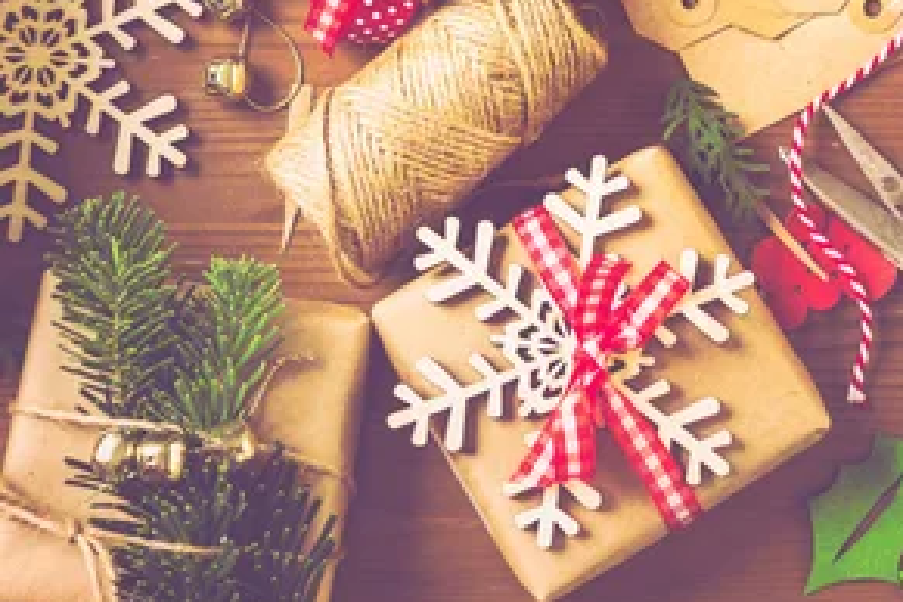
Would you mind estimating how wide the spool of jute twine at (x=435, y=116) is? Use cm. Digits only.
4.2

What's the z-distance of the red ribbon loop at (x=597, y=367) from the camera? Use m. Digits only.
0.716

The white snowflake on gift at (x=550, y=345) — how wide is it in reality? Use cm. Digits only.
8.8

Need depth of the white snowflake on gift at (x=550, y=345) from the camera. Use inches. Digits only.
28.6

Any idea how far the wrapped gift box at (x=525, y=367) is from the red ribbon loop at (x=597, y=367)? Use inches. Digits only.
0.8

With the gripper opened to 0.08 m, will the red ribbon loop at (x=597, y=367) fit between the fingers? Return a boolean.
True

